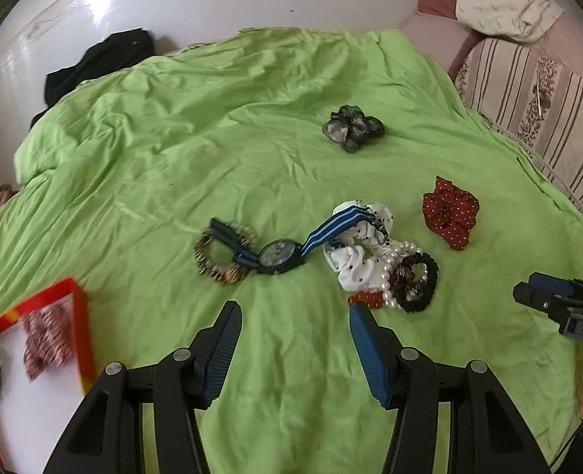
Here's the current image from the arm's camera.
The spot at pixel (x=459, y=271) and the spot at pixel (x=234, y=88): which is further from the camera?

The spot at pixel (x=234, y=88).

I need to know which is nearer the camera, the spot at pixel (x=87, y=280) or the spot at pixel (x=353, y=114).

The spot at pixel (x=87, y=280).

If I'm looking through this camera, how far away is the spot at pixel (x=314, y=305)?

19.2 centimetres.

